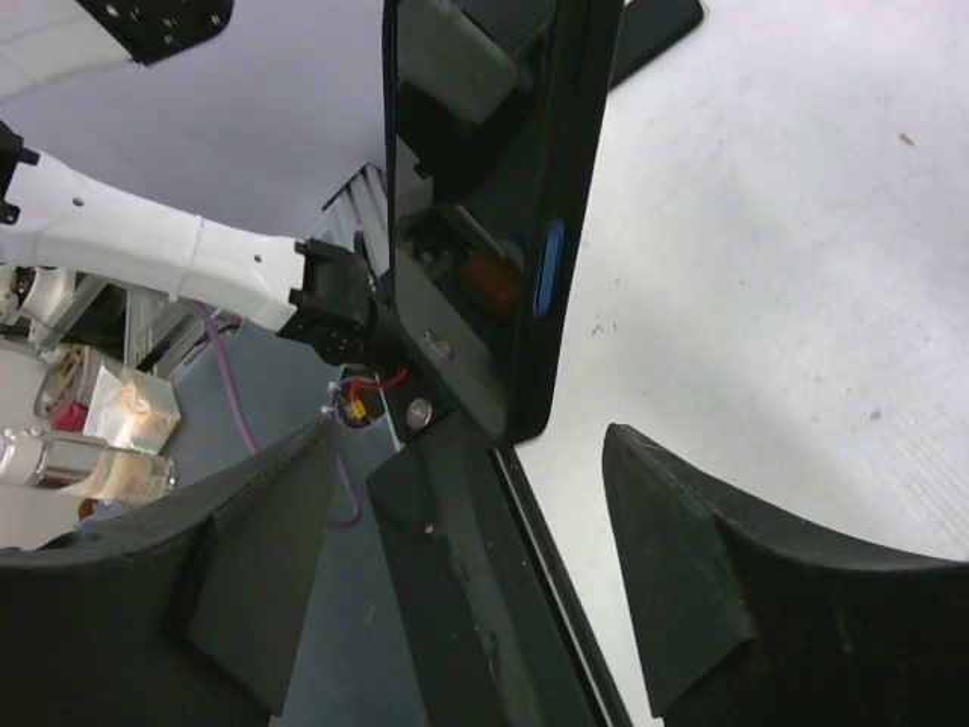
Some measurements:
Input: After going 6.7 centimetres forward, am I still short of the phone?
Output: nope
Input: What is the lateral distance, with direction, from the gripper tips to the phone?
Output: right: 0.6 centimetres
